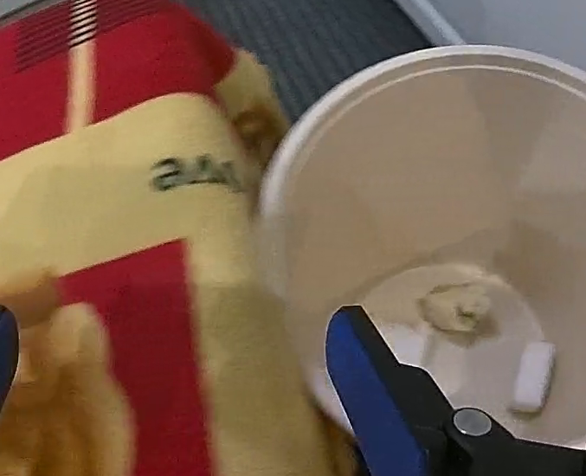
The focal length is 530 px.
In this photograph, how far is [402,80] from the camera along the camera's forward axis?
1.113 ft

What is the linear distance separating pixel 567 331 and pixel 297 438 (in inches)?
13.69

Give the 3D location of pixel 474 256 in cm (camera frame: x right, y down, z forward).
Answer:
(17.5, 2.1, 49.3)

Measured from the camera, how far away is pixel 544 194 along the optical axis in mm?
393

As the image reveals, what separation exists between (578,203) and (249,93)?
280 millimetres

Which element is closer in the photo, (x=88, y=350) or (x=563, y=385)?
(x=88, y=350)

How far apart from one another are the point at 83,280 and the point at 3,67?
18.5cm

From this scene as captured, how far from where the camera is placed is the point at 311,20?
1054 mm

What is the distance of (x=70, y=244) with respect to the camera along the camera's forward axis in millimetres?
214

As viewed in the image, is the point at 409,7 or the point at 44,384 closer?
the point at 44,384

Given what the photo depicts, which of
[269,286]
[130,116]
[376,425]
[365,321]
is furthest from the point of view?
[130,116]

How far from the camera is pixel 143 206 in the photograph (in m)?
0.219

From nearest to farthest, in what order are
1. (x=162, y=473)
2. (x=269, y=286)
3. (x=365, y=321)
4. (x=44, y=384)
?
(x=365, y=321)
(x=162, y=473)
(x=44, y=384)
(x=269, y=286)

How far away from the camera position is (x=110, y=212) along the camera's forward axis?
219mm

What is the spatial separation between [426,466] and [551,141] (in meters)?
0.336

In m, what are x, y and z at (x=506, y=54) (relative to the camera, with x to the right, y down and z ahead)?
(0.149, -0.116, 0.325)

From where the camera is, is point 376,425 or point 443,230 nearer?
point 376,425

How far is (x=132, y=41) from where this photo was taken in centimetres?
28.0

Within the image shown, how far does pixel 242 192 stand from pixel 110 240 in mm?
63

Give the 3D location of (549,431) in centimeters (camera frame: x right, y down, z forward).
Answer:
(22.8, 16.7, 40.4)

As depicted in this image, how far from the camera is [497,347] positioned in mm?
472

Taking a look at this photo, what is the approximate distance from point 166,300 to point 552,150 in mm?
301

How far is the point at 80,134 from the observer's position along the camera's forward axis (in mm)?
248
